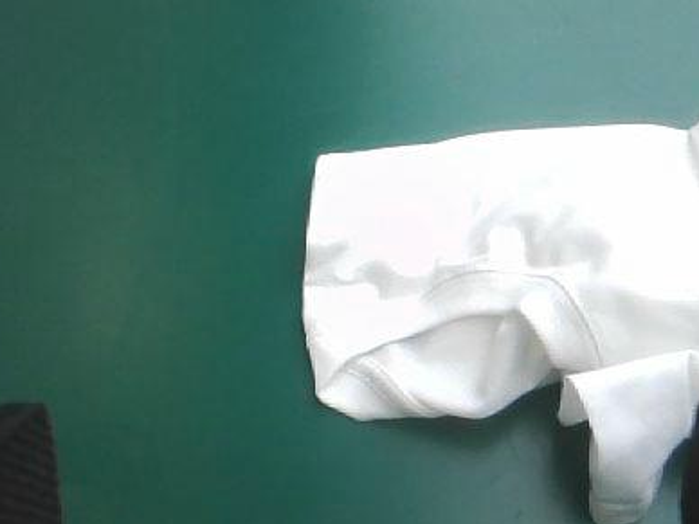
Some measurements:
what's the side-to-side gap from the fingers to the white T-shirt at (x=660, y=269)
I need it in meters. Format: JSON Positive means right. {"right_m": 0.135}
